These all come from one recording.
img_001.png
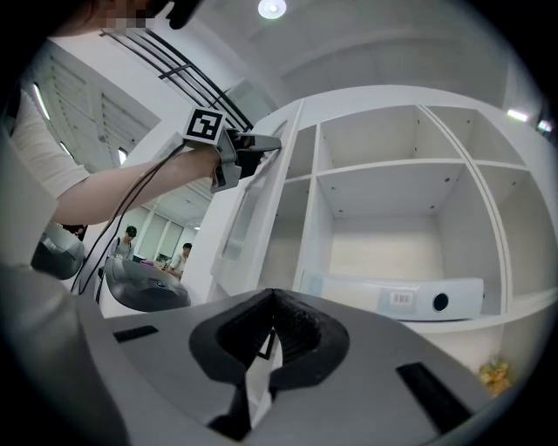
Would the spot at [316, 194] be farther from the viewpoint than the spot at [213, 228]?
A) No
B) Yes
A
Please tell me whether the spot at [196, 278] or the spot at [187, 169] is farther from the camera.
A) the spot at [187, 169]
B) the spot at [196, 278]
B
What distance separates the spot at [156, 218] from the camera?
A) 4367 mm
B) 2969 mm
A
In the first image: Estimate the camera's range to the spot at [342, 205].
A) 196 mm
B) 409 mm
B
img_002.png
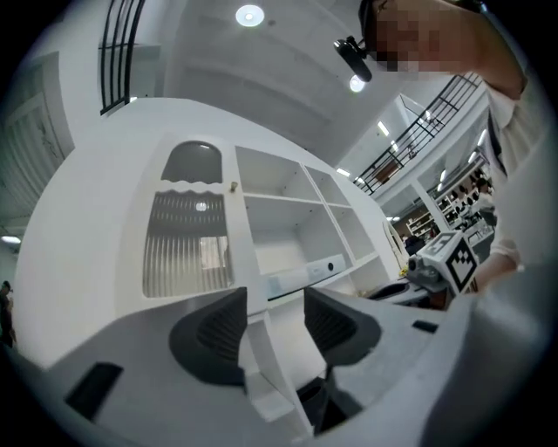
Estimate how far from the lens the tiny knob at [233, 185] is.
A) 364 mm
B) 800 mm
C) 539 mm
A
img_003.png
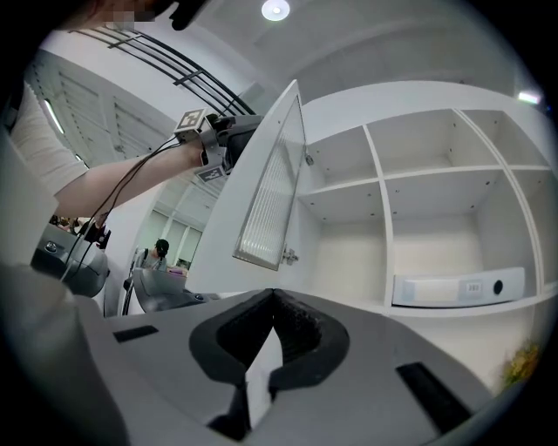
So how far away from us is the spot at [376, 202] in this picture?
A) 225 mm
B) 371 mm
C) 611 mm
B
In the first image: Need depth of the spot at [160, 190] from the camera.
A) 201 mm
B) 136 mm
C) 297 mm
A
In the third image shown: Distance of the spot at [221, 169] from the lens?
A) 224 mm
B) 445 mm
A
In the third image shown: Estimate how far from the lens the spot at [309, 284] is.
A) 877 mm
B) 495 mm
B
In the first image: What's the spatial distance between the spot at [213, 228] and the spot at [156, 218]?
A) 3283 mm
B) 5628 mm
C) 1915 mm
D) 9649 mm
B
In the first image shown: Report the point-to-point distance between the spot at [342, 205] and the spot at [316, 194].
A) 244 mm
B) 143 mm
B
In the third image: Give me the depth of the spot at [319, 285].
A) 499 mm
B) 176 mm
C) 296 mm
A
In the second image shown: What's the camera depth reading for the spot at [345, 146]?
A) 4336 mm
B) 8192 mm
A
